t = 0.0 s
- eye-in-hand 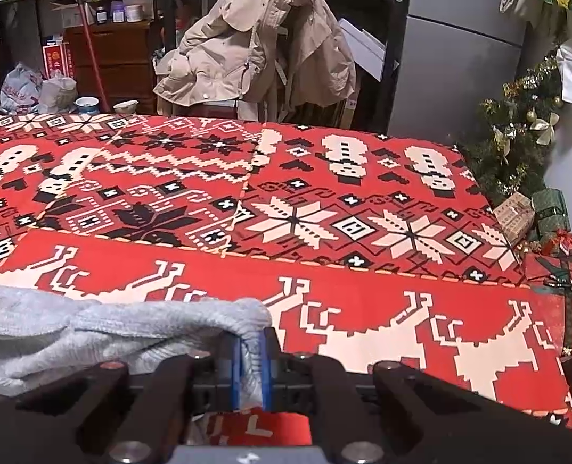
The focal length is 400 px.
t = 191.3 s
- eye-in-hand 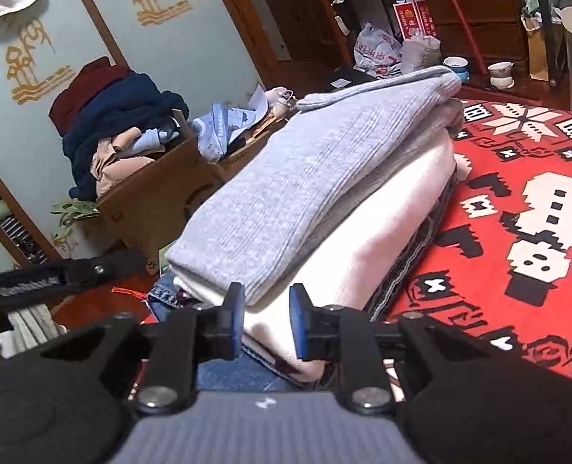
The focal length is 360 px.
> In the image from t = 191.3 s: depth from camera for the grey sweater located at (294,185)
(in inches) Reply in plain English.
The distance between the lens and the grey sweater located at (294,185) is 8.7 inches.
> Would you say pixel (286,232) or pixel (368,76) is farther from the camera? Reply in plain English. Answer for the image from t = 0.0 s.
Of the two, pixel (286,232) and pixel (368,76), the farther is pixel (368,76).
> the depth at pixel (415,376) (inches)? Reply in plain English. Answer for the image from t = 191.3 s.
Relative to the camera, pixel (415,376) sits at a depth of 2.7 inches.
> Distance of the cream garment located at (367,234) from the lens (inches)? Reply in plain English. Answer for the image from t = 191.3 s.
Seen from the camera, the cream garment located at (367,234) lies at a depth of 8.4 inches.
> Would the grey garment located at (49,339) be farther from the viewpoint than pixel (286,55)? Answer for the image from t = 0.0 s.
Nope.
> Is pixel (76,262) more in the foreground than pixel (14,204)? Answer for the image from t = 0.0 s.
Yep.
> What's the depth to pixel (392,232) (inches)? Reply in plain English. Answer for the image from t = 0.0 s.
In camera coordinates, pixel (392,232) has a depth of 16.8 inches.
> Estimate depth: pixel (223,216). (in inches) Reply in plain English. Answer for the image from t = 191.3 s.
The z-distance from the camera to pixel (223,216) is 9.2 inches.
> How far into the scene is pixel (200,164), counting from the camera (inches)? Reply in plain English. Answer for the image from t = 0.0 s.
In camera coordinates, pixel (200,164) has a depth of 20.1 inches.
